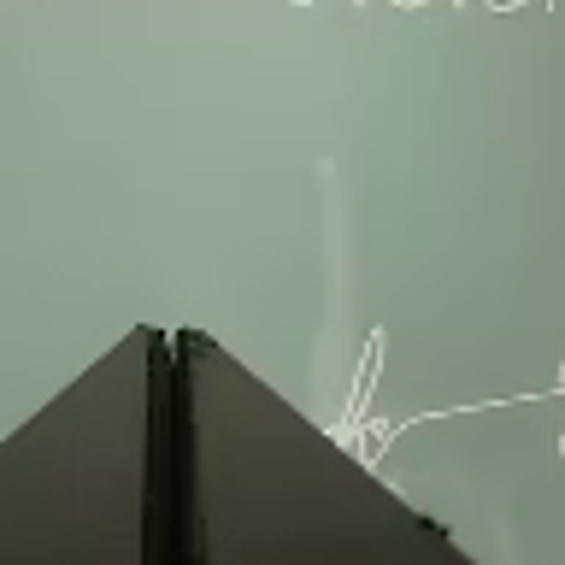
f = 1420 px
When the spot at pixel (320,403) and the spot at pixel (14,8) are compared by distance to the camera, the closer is the spot at pixel (14,8).
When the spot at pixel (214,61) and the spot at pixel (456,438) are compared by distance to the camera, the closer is the spot at pixel (214,61).
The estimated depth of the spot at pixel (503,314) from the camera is 399 mm.
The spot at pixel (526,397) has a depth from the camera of 408 mm.
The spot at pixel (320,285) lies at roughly 359 mm from the camera.
